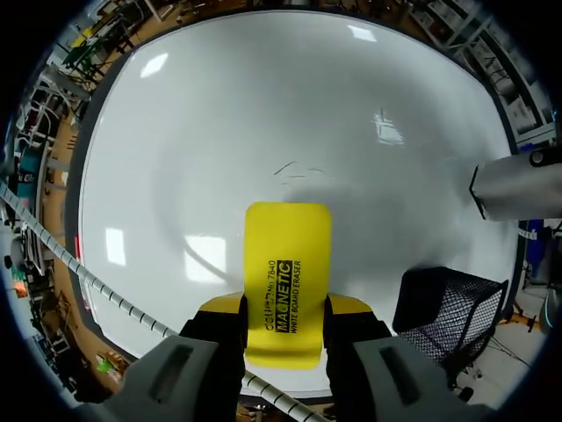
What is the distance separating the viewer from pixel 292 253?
92 millimetres

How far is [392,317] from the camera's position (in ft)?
0.497

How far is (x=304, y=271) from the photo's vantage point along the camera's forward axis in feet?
0.299

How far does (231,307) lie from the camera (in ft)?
0.265

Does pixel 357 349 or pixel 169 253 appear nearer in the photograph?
pixel 357 349

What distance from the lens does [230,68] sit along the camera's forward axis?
0.538 ft

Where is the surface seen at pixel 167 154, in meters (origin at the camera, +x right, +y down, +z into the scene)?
(-0.127, -0.065, 0.162)

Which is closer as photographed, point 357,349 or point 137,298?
point 357,349

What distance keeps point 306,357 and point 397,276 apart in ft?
0.403

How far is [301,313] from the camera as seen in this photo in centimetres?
8.9

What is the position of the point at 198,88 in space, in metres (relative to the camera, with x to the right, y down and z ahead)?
(-0.104, -0.150, 0.164)

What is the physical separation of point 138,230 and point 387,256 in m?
0.264

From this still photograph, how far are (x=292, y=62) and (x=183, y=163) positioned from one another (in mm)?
167

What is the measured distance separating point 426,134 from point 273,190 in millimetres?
194

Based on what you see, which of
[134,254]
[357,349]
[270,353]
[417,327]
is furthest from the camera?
[134,254]

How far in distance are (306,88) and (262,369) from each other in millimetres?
308

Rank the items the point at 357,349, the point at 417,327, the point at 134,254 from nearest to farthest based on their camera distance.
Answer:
the point at 357,349 < the point at 417,327 < the point at 134,254

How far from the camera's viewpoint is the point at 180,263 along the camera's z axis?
0.517 feet

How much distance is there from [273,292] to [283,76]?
0.205 m

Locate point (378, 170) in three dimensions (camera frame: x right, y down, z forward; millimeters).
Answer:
(89, -42, 157)

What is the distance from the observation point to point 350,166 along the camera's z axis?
0.158m

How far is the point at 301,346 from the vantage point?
0.086 m

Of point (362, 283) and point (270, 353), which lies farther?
point (362, 283)
